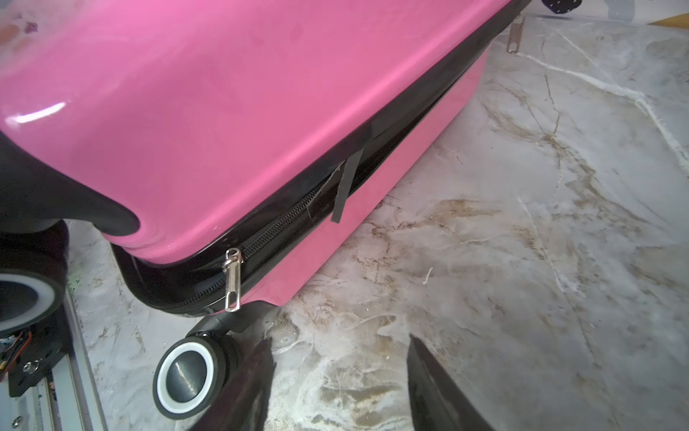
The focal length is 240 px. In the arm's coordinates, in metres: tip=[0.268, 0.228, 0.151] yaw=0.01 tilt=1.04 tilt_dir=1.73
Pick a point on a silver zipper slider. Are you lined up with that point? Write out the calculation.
Silver zipper slider: pixel (233, 255)
Spot straight below the gripper: (380, 366)
Offset right in the picture ≈ -0.068 m
Offset up in the picture ≈ 0.049 m
Picture right, in the arm's axes = (cos(yaw), sin(yaw)) = (cos(0.01), sin(0.01)) = (1.000, 0.010)
Picture up, in the arm's axes = (-sin(yaw), cos(yaw)) = (-0.010, 1.000)
Move = offset right * picture right + offset up * picture up = -0.068 * (1.000, 0.010) + 0.049 * (-0.010, 1.000) = (-0.068, 0.048) m
New position = tip + move = (0.268, 0.228) + (-0.068, 0.048) = (0.200, 0.276) m
Distance to move = sqrt((-0.068)^2 + 0.048^2) = 0.083 m
Lined up (within 0.02 m)? 0.083 >= 0.02, so no
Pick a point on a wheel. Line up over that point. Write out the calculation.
Wheel: pixel (197, 365)
Spot straight below the gripper: (380, 366)
Offset right in the picture ≈ -0.145 m
Offset up in the picture ≈ -0.001 m
Picture right, in the arm's axes = (cos(yaw), sin(yaw)) = (cos(0.01), sin(0.01)) = (1.000, 0.010)
Picture up, in the arm's axes = (-sin(yaw), cos(yaw)) = (-0.010, 1.000)
Move = offset right * picture right + offset up * picture up = -0.145 * (1.000, 0.010) + (-0.001) * (-0.010, 1.000) = (-0.145, -0.002) m
New position = tip + move = (0.268, 0.228) + (-0.145, -0.002) = (0.123, 0.226) m
Distance to move = sqrt((-0.145)^2 + (-0.002)^2) = 0.145 m
Lined up before moving (within 0.02 m)? 0.145 >= 0.02, so no
